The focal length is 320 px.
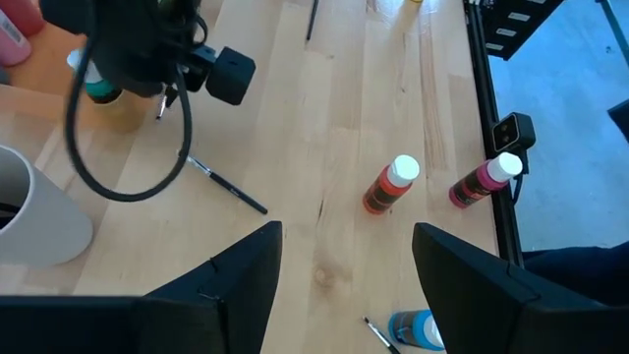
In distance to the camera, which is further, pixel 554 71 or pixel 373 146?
pixel 554 71

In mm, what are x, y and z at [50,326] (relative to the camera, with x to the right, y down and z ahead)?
(-30, 17, 36)

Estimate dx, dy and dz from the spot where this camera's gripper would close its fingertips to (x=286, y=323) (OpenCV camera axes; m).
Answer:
(-0.042, 0.130, 0.221)

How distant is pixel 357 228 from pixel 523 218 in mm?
1351

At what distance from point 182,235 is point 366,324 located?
0.732ft

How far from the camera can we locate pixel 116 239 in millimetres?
339

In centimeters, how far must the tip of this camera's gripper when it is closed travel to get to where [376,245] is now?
28.3

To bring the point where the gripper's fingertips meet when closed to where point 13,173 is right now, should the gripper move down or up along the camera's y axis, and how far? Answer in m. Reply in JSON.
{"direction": "up", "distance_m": 0.025}

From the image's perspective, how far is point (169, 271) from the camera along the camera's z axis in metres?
0.334

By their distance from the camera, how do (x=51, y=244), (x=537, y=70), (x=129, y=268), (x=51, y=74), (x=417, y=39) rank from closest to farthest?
(x=51, y=244)
(x=129, y=268)
(x=51, y=74)
(x=417, y=39)
(x=537, y=70)

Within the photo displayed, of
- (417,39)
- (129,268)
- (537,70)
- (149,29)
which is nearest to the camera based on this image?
(149,29)

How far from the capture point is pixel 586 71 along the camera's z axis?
1.923m

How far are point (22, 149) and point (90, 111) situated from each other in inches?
3.25

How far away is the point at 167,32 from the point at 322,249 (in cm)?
26.0

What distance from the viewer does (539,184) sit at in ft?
4.936

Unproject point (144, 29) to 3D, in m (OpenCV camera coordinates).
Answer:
(-0.122, -0.107, 0.222)

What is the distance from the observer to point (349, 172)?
41.4 centimetres

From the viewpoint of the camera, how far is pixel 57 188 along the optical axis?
0.894 feet

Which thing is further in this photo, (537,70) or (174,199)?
(537,70)

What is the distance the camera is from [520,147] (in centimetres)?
41.5

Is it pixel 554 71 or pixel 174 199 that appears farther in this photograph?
pixel 554 71

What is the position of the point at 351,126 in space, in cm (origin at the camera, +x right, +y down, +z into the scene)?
(4.7, -7.5, 44.4)

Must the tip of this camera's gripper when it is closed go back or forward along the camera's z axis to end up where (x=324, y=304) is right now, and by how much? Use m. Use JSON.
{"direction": "forward", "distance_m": 0.234}

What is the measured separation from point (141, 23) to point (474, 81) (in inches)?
19.27

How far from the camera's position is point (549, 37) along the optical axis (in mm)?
2007

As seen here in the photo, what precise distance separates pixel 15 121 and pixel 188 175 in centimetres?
21.5

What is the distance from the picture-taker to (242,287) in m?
0.068
